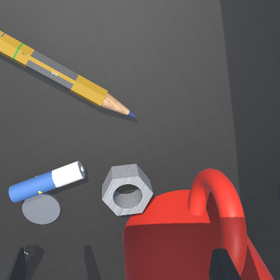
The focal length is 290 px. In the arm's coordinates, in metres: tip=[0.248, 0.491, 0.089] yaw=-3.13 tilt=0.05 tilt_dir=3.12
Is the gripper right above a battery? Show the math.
Battery: at (46, 181)
Where the gripper would land: (112, 159)
Gap right in the picture ≈ -0.037 m
Gap up in the picture ≈ -0.009 m
Picture right, in the arm's axes = (cos(yaw), sin(yaw)) = (cos(-3.13), sin(-3.13)) = (-1.000, -0.012)
Picture up, in the arm's axes = (-sin(yaw), cos(yaw)) = (0.012, -1.000)
Move = gap right * picture right + gap up * picture up = -0.037 * (-1.000, -0.012) + (-0.009) * (0.012, -1.000) = (0.037, 0.009) m
Goal = tip + move = (0.248, 0.491) + (0.037, 0.009) = (0.285, 0.500) m
Distance to move = sqrt(0.037^2 + 0.009^2) = 0.038 m
Lined up (within 0.02 m)? 0.038 >= 0.02, so no
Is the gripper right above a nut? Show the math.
Nut: at (128, 199)
Where the gripper would land: (112, 159)
Gap right in the picture ≈ 0.010 m
Gap up in the picture ≈ -0.025 m
Picture right, in the arm's axes = (cos(yaw), sin(yaw)) = (cos(-3.13), sin(-3.13)) = (-1.000, -0.012)
Picture up, in the arm's axes = (-sin(yaw), cos(yaw)) = (0.012, -1.000)
Move = gap right * picture right + gap up * picture up = 0.010 * (-1.000, -0.012) + (-0.025) * (0.012, -1.000) = (-0.010, 0.025) m
Goal = tip + move = (0.248, 0.491) + (-0.010, 0.025) = (0.238, 0.516) m
Distance to move = sqrt((-0.010)^2 + 0.025^2) = 0.027 m
Lined up (within 0.02 m)? 0.027 >= 0.02, so no
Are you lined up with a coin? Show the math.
Coin: at (41, 208)
Where the gripper would land: (112, 159)
Gap right in the picture ≈ -0.043 m
Gap up in the picture ≈ -0.033 m
Picture right, in the arm's axes = (cos(yaw), sin(yaw)) = (cos(-3.13), sin(-3.13)) = (-1.000, -0.012)
Picture up, in the arm's axes = (-sin(yaw), cos(yaw)) = (0.012, -1.000)
Move = gap right * picture right + gap up * picture up = -0.043 * (-1.000, -0.012) + (-0.033) * (0.012, -1.000) = (0.043, 0.034) m
Goal = tip + move = (0.248, 0.491) + (0.043, 0.034) = (0.291, 0.525) m
Distance to move = sqrt(0.043^2 + 0.034^2) = 0.055 m
Lined up (within 0.02 m)? 0.055 >= 0.02, so no
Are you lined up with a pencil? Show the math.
Pencil: at (9, 46)
Where the gripper would land: (112, 159)
Gap right in the picture ≈ -0.048 m
Gap up in the picture ≈ 0.067 m
Picture right, in the arm's axes = (cos(yaw), sin(yaw)) = (cos(-3.13), sin(-3.13)) = (-1.000, -0.012)
Picture up, in the arm's axes = (-sin(yaw), cos(yaw)) = (0.012, -1.000)
Move = gap right * picture right + gap up * picture up = -0.048 * (-1.000, -0.012) + 0.067 * (0.012, -1.000) = (0.049, -0.066) m
Goal = tip + move = (0.248, 0.491) + (0.049, -0.066) = (0.297, 0.425) m
Distance to move = sqrt(0.049^2 + (-0.066)^2) = 0.082 m
Lined up (within 0.02 m)? 0.082 >= 0.02, so no
